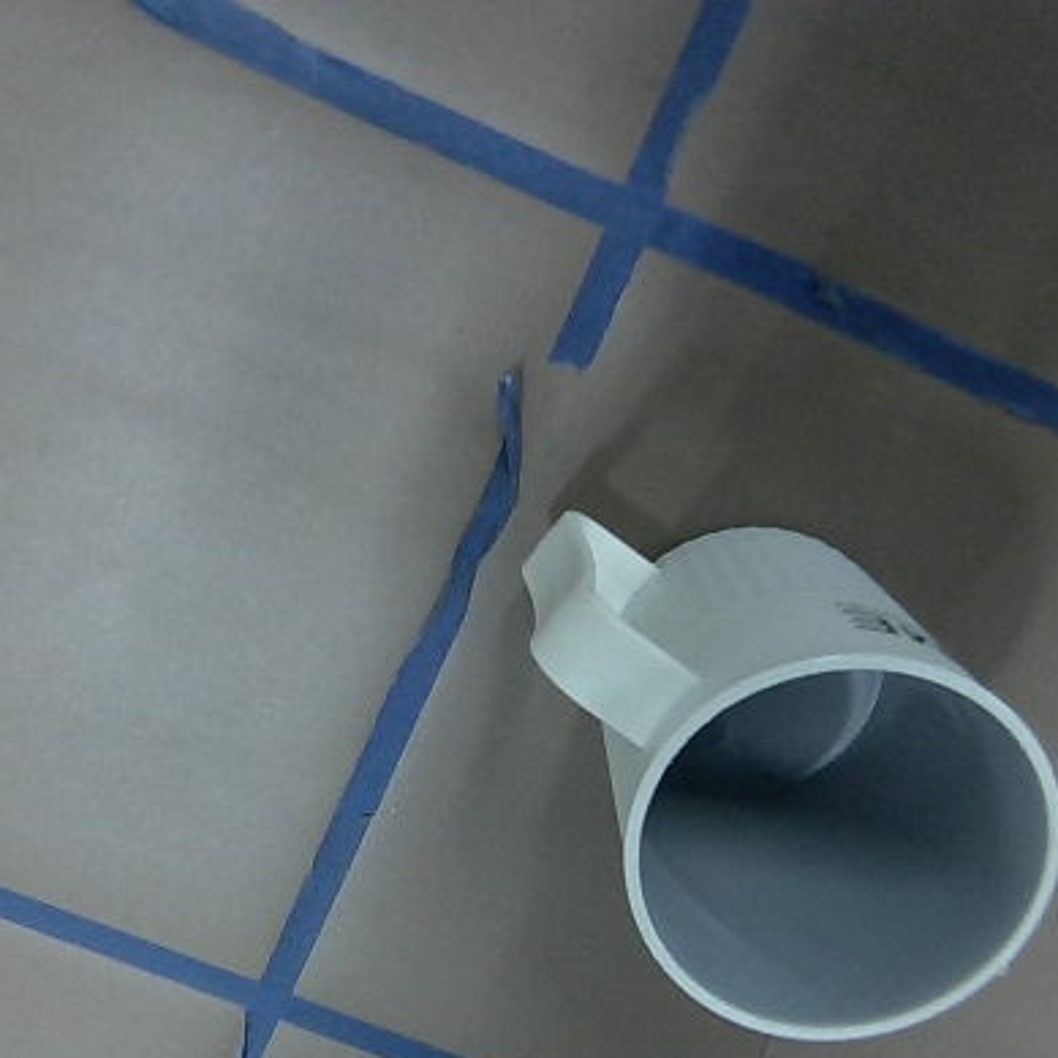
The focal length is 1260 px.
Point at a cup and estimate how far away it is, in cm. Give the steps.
Position in the image: (844, 817)
Endpoints: (723, 532), (913, 1024)
Apparent size = √((913 - 723)² + (1024 - 532)²) = 527 px
Real size ≈ 11.9 cm
Distance = focal length · real size / apparent size = 1260 · 11.9 / 527 = 28.5 cm
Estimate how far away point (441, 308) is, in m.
0.30
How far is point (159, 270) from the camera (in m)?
0.29
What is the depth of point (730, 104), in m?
0.28
